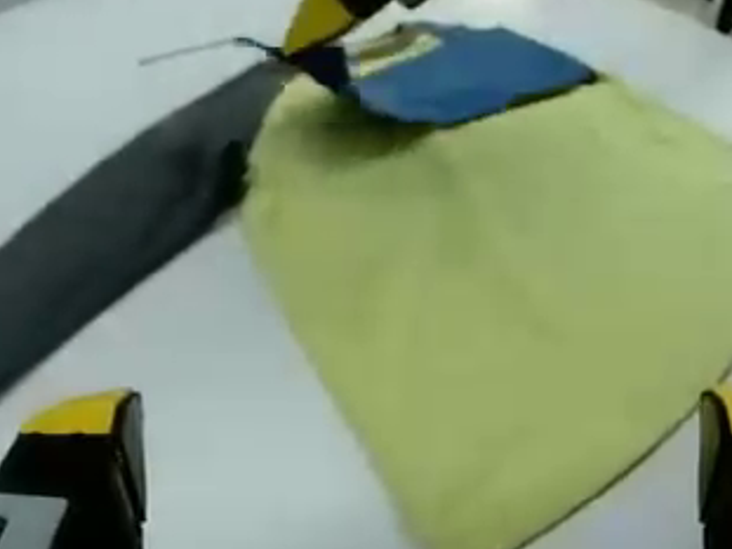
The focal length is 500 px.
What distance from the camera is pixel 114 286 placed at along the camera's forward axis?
0.24 metres

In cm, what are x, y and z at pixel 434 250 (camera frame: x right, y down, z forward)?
(3.5, -1.2, 25.4)

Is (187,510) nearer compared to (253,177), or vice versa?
(187,510)

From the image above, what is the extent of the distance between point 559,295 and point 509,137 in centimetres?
14.4

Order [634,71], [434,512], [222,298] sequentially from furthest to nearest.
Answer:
[634,71], [222,298], [434,512]

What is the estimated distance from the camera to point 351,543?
0.520ft

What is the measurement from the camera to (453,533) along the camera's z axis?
15.8 cm

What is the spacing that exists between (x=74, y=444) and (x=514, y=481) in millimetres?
146

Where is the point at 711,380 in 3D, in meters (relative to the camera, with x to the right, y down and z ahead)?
(0.155, 0.056, 0.187)

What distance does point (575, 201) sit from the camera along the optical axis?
0.908 feet

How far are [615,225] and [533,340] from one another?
10.1 centimetres

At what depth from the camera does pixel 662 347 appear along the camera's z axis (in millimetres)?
203

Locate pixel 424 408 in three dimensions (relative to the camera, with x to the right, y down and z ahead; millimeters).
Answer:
(22, 54, 195)

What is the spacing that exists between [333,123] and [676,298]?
25.1 cm

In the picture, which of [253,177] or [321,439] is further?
[253,177]

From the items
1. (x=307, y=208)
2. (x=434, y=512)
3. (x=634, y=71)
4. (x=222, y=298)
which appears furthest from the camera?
(x=634, y=71)

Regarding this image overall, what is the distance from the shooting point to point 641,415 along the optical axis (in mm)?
181

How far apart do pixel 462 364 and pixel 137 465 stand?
0.464ft

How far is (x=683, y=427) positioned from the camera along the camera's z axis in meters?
0.17

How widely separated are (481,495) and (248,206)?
0.655ft

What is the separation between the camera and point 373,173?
30.1 centimetres

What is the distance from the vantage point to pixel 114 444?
0.09 meters

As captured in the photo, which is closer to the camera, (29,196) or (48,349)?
(48,349)
